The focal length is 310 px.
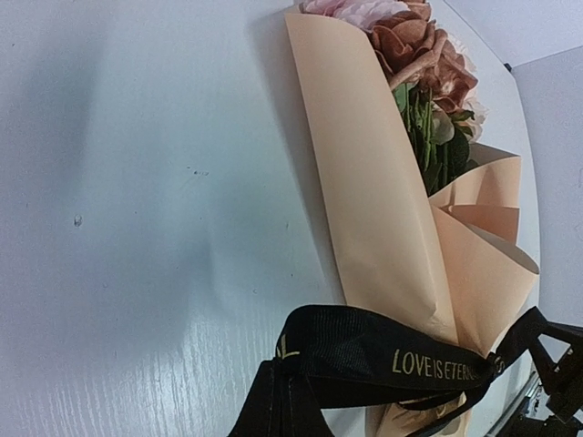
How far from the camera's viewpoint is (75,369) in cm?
10.5

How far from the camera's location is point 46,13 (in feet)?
0.346

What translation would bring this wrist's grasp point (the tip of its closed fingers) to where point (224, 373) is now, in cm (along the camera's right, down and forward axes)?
(-3.1, 3.1, 4.9)

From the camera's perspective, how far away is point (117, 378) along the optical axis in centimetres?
11.5

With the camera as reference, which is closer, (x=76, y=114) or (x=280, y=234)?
(x=76, y=114)

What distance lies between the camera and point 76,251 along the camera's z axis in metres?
0.113

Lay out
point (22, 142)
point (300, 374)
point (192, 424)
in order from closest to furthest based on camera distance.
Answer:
point (300, 374)
point (22, 142)
point (192, 424)

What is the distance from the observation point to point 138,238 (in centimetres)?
12.9

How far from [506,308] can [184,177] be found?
18.5 cm

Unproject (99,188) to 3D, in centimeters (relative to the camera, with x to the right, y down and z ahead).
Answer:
(-8.2, -1.1, 12.1)

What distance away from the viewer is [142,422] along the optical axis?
0.116 metres

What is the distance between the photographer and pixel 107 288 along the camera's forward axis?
0.119 m

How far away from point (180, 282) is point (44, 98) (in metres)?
0.111

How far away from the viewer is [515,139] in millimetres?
452

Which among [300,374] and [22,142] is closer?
[300,374]

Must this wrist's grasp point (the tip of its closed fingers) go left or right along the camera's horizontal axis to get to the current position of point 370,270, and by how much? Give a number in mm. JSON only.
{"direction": "right", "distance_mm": 44}

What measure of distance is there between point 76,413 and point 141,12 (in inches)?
8.19

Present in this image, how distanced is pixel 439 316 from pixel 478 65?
45.4cm

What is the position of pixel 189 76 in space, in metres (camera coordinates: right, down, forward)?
(-0.050, -0.072, 0.148)

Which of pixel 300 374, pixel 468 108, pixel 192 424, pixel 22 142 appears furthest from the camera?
pixel 468 108

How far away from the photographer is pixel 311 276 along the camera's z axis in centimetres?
17.7

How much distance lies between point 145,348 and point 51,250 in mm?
61

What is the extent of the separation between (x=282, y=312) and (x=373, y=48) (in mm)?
158

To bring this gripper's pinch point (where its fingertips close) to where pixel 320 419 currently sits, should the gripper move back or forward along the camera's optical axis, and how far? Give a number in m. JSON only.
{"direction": "back", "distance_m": 0.034}

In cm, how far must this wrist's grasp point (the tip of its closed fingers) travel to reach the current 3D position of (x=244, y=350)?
6.3

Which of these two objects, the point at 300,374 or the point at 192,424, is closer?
the point at 300,374

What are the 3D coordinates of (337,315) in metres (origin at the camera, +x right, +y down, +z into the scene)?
(0.018, 0.034, 0.097)
